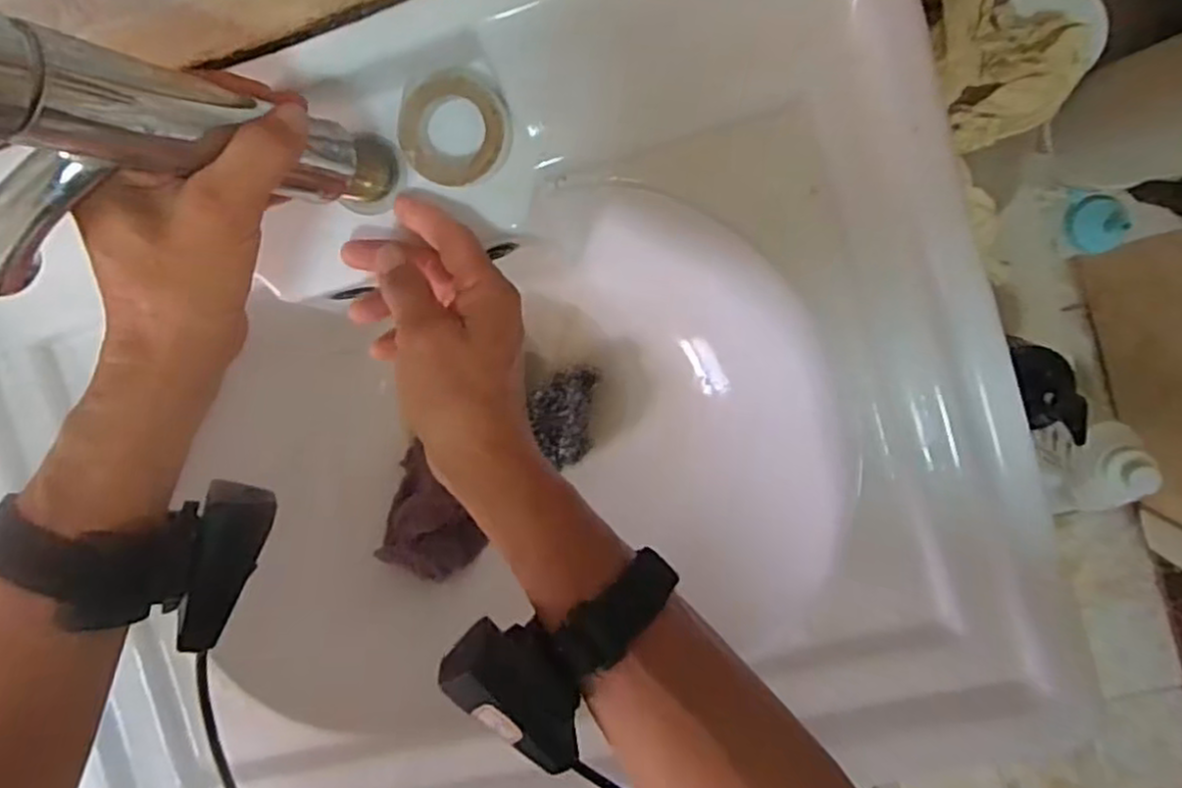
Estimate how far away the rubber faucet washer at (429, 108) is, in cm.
38.9
